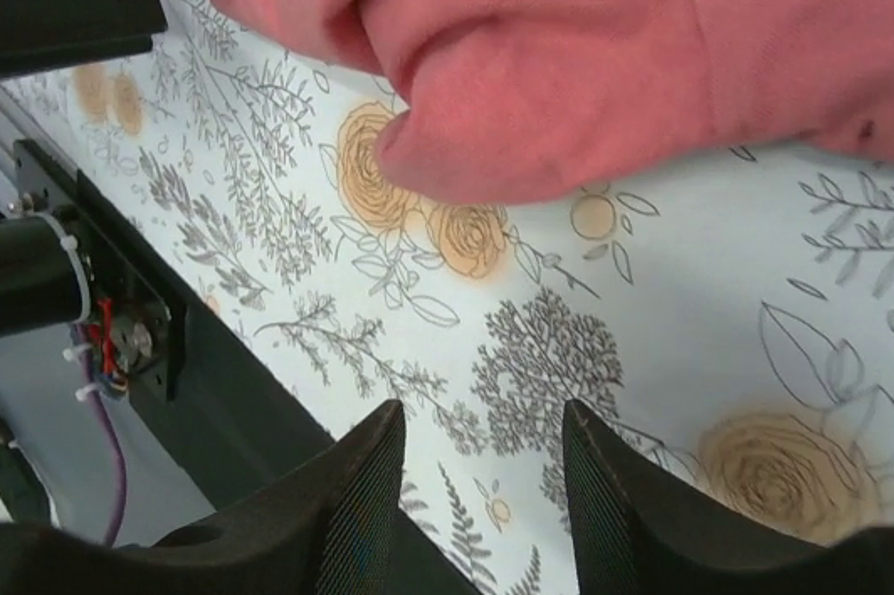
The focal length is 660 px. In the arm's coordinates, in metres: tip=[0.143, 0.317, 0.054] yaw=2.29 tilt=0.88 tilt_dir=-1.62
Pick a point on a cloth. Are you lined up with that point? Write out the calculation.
Cloth: pixel (560, 56)
Spot straight below the gripper: (580, 369)
Offset right in the picture: about 0.005 m, ignoring height (the point only appears left of the landing spot because of the viewpoint)
Offset up in the picture: about 0.077 m
Picture right, in the arm's axes = (cos(yaw), sin(yaw)) = (cos(2.29), sin(2.29)) = (-0.659, 0.752)
Picture up, in the arm's axes = (-sin(yaw), cos(yaw)) = (-0.752, -0.659)
Move = offset right * picture right + offset up * picture up = 0.005 * (-0.659, 0.752) + 0.077 * (-0.752, -0.659) = (-0.061, -0.047) m
Target = tip + move = (0.143, 0.317) + (-0.061, -0.047) = (0.082, 0.270) m
Distance to move = sqrt((-0.061)^2 + (-0.047)^2) = 0.077 m
Lined up (within 0.02 m)? 0.077 >= 0.02, so no
